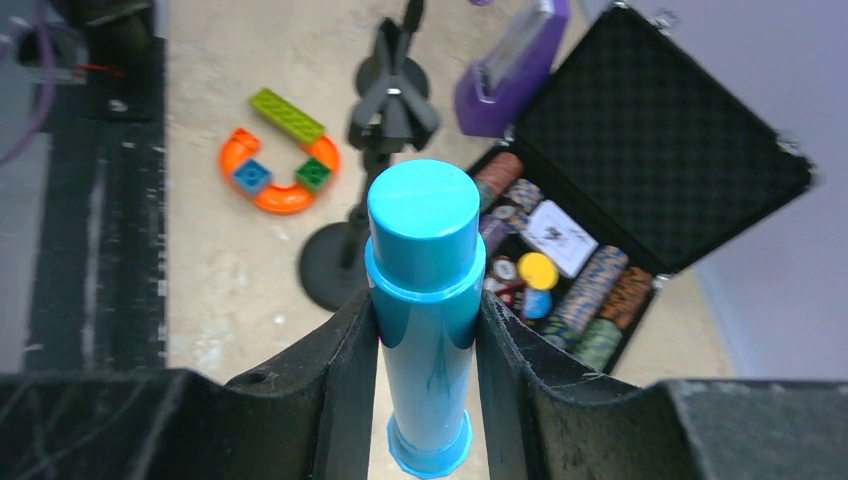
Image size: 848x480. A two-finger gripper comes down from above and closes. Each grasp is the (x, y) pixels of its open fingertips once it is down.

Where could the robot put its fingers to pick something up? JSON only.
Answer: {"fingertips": [[238, 212], [280, 174]]}

